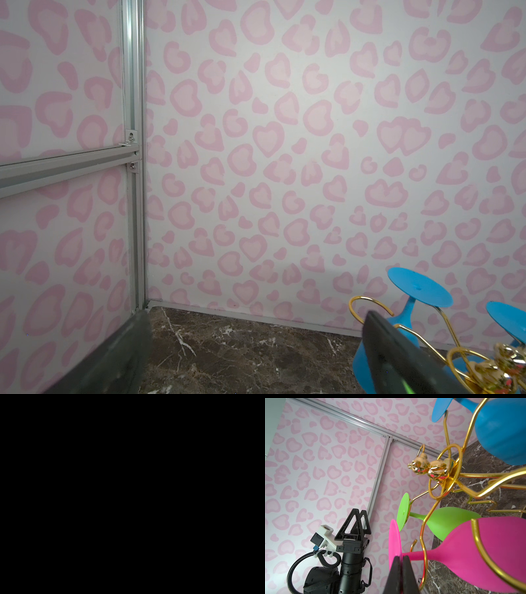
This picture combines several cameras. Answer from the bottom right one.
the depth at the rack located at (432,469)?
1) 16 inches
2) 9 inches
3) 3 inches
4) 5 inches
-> 4
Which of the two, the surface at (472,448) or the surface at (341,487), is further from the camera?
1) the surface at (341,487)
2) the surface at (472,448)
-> 1
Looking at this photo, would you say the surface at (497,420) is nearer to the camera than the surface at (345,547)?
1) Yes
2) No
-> 1
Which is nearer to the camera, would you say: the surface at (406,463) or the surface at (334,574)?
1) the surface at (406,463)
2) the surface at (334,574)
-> 2
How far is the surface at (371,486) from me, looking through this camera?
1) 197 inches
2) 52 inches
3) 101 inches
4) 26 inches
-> 4
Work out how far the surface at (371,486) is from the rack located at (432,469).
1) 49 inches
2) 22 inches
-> 2
